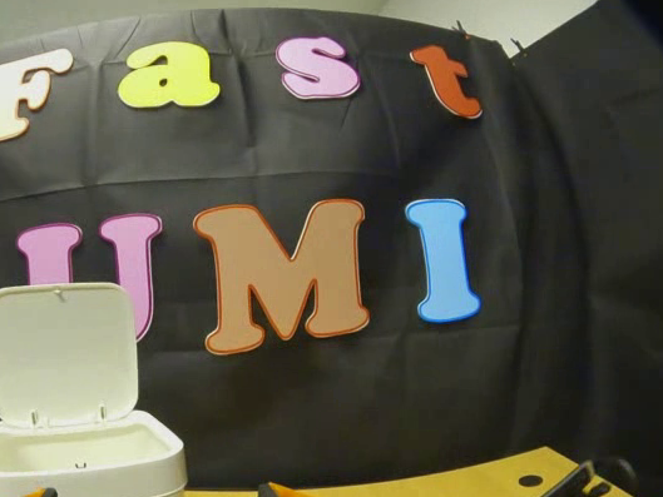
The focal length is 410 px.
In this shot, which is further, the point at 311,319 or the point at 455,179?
the point at 455,179

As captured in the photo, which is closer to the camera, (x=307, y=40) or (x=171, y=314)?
(x=171, y=314)

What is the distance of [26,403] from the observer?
32.1 cm

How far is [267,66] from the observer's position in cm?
83.2

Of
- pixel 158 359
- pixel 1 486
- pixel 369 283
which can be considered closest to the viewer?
pixel 1 486

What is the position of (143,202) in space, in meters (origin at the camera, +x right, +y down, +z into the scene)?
(-0.350, -0.109, 0.691)

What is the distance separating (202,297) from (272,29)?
0.764m

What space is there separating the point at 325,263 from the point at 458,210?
329mm

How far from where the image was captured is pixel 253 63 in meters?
0.829

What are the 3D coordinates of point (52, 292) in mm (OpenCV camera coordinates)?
(-311, 51, 362)

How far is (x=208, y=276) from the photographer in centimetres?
69.2

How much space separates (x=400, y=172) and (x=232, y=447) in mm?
713

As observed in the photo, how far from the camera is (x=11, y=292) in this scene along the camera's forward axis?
0.327 metres

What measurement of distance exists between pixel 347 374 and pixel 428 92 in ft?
2.422

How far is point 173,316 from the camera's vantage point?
671mm

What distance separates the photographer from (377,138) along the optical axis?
82.9cm

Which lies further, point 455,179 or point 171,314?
point 455,179

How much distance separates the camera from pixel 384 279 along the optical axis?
0.785 metres

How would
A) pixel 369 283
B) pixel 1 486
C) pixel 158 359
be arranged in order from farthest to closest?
pixel 369 283 → pixel 158 359 → pixel 1 486

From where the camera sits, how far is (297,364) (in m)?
0.718

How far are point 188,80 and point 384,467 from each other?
1.037 m

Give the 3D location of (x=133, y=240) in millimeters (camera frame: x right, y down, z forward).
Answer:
(-363, -22, 668)

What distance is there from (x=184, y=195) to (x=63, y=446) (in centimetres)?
54.6
